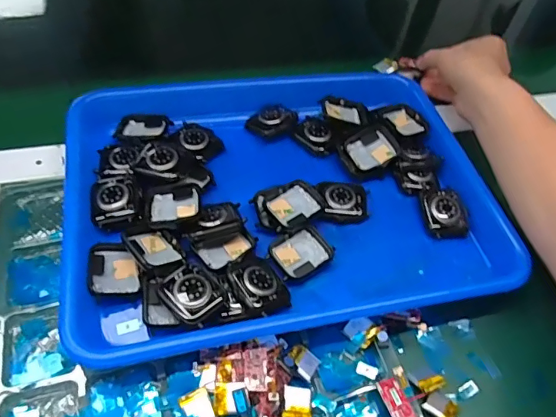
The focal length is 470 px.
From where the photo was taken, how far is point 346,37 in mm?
2104

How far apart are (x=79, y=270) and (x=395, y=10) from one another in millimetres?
1892

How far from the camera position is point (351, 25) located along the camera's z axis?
2.066m

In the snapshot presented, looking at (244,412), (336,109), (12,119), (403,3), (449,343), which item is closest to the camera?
(244,412)

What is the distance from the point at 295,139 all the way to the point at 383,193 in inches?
3.59

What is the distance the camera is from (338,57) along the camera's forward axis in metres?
2.145

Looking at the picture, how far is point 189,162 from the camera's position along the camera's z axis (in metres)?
0.383

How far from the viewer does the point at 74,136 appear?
1.228ft

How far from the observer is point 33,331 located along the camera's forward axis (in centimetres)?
31.8

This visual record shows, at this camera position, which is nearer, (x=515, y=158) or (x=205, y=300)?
(x=205, y=300)

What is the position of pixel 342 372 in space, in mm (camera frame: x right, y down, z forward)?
(44, 111, 320)

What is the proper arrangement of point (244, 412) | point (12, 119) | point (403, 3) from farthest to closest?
point (403, 3) → point (12, 119) → point (244, 412)

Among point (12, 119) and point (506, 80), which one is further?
point (12, 119)

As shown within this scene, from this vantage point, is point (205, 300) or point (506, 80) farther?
point (506, 80)

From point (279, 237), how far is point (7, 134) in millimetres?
461

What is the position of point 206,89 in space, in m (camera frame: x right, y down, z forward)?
(-0.068, -0.113, 0.448)

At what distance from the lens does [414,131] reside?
438 millimetres

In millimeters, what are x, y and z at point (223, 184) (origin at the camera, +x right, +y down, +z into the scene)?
(-45, -20, 387)

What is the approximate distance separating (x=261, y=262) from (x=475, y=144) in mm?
222

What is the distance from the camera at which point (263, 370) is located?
29.9cm

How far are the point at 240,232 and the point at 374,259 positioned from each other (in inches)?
4.09

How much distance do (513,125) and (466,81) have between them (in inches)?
2.91

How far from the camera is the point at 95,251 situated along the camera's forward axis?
0.333m
